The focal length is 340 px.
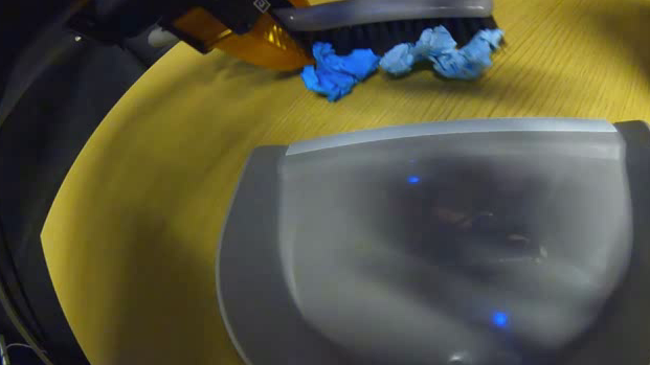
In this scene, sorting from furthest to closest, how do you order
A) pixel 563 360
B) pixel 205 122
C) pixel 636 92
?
pixel 205 122 → pixel 636 92 → pixel 563 360

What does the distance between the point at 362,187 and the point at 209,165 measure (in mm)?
138

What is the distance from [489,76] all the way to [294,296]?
0.182 metres

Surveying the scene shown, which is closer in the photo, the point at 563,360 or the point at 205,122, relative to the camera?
the point at 563,360

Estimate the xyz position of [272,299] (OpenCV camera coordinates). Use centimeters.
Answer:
(-2.8, 6.1, 15.1)

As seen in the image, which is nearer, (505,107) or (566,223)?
(566,223)

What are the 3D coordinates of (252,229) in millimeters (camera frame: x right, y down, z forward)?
(-38, 25, 169)

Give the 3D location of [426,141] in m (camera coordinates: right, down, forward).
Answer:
(0.048, -0.024, 0.159)

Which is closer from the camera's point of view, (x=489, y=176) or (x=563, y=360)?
(x=563, y=360)

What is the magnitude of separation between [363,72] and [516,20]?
13.2cm

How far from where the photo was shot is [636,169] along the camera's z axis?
108 mm

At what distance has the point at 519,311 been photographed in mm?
110

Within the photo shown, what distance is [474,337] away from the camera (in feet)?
0.372

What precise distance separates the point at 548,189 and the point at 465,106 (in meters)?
0.076

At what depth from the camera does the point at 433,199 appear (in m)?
0.150

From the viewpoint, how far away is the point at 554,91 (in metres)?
0.160

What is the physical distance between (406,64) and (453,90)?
3.5cm

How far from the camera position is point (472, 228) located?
0.136 metres

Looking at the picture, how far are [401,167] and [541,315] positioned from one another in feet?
0.337

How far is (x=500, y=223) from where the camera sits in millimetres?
132

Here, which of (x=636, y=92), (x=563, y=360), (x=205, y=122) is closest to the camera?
(x=563, y=360)

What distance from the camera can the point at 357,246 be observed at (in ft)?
0.513

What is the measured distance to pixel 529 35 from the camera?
19.3cm
